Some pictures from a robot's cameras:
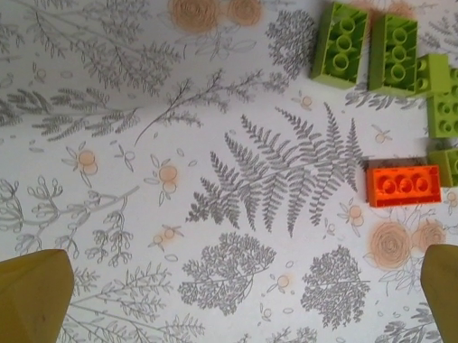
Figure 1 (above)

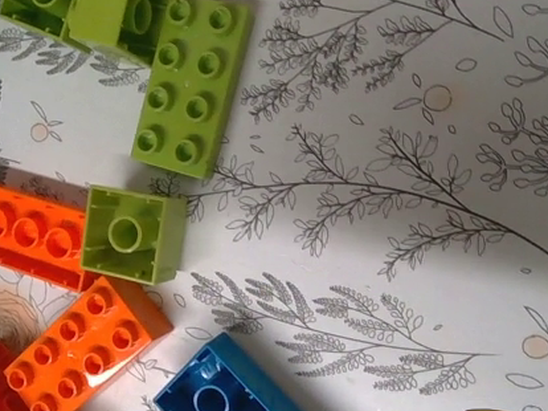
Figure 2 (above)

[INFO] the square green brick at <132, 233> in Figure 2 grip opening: 1.4 in
